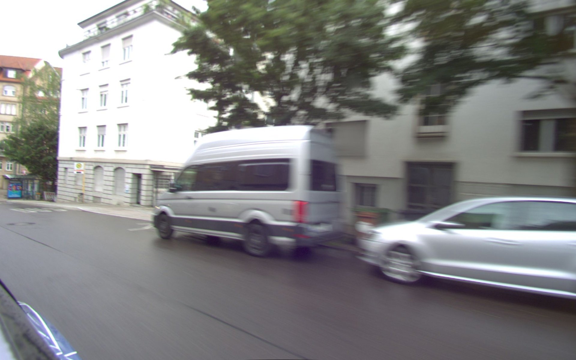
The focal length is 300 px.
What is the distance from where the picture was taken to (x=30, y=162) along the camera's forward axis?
32.1m

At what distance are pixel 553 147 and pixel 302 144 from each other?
795 cm

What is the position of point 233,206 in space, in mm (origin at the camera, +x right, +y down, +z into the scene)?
(-1142, 626, 6889)

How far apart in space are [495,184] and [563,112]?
257cm

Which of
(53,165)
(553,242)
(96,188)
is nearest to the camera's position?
(553,242)

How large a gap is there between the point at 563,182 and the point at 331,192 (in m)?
7.13

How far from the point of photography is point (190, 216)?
25.8ft

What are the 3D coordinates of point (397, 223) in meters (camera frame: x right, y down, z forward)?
(1.89, 0.72, 4.98)

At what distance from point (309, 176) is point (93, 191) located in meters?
26.7

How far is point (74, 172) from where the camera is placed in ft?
92.4

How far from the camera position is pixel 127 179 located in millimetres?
23108

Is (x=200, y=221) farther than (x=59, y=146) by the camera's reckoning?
No

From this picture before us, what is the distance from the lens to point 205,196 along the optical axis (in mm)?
7580

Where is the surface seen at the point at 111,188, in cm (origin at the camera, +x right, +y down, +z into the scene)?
(-1399, 77, 2440)

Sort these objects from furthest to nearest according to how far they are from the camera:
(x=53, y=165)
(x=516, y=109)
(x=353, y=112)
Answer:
(x=53, y=165), (x=516, y=109), (x=353, y=112)

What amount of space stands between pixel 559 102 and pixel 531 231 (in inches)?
288

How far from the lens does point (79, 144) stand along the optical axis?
92.6 feet

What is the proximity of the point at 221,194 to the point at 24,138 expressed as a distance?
121ft

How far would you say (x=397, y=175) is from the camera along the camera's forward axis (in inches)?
441

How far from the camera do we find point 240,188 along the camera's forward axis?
686 centimetres

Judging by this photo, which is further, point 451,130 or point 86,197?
point 86,197

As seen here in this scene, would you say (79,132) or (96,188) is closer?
(96,188)

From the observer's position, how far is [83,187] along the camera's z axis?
86.2 ft
